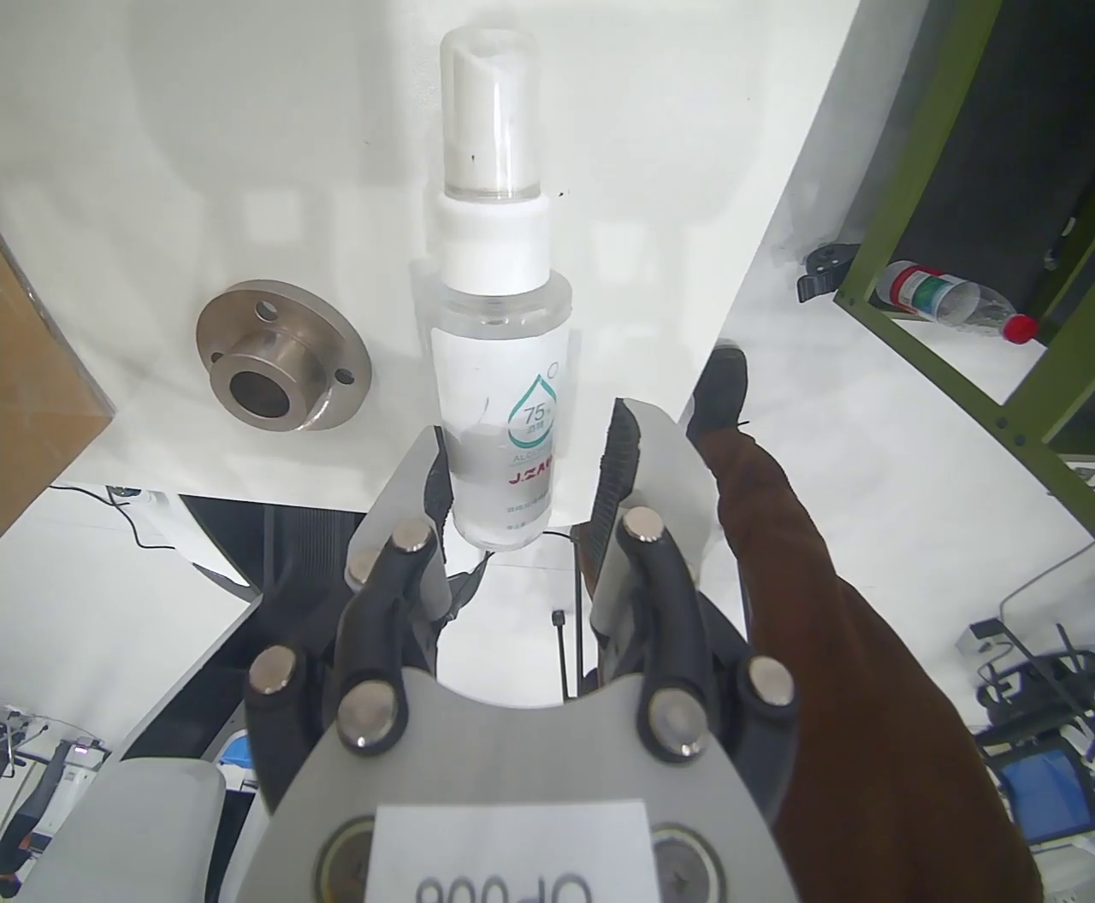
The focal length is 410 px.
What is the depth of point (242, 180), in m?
0.107
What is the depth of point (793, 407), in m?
0.886
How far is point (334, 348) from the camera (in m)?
0.133
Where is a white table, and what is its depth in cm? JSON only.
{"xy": [255, 128], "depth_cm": 9.9}
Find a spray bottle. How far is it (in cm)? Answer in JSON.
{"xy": [495, 340], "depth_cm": 8.7}
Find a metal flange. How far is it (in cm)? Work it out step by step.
Pixel: (282, 354)
Edges: (211, 384), (354, 330)
Apparent span = √((354 - 211)² + (384 - 330)²) = 153 px
Actual span ≈ 4.6 cm
Depth = focal length × actual span / apparent span = 410 × 4.6 / 153 = 12.3 cm
